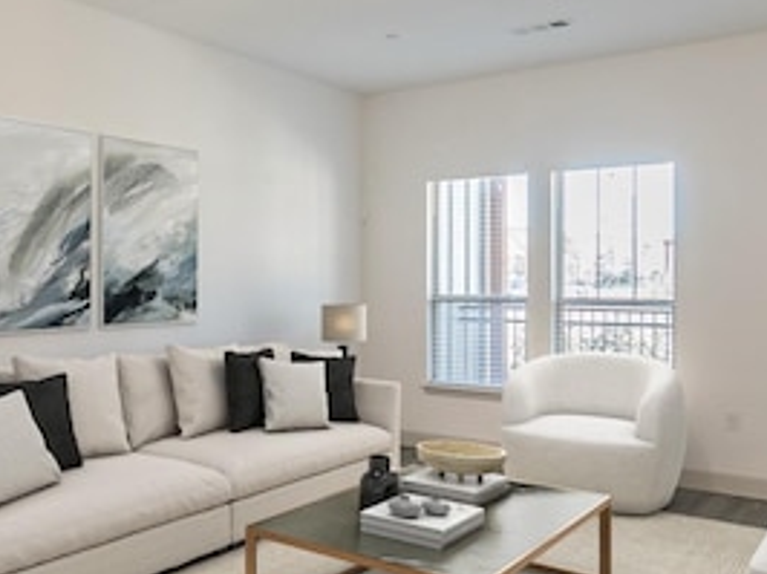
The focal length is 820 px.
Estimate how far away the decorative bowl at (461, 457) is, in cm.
341.8
